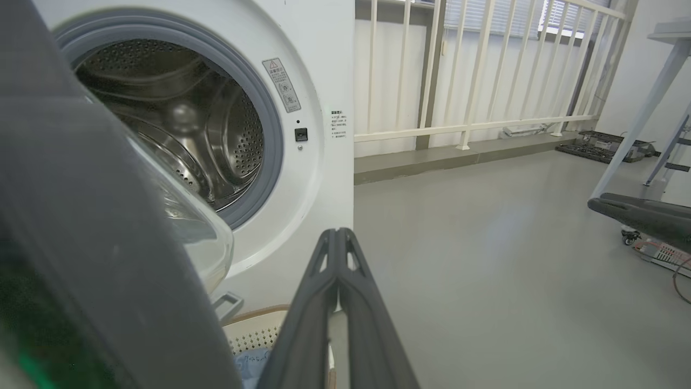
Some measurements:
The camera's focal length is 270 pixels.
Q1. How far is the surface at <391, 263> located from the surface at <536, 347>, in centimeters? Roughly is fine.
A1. 41 centimeters

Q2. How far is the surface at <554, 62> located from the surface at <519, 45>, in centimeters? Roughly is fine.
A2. 36 centimeters

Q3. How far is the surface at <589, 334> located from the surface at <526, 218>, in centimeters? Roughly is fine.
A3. 56 centimeters

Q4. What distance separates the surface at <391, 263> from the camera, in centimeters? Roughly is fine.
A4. 85 centimeters

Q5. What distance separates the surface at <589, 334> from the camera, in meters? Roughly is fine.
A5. 0.60 meters

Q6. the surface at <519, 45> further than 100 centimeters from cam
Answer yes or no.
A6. yes

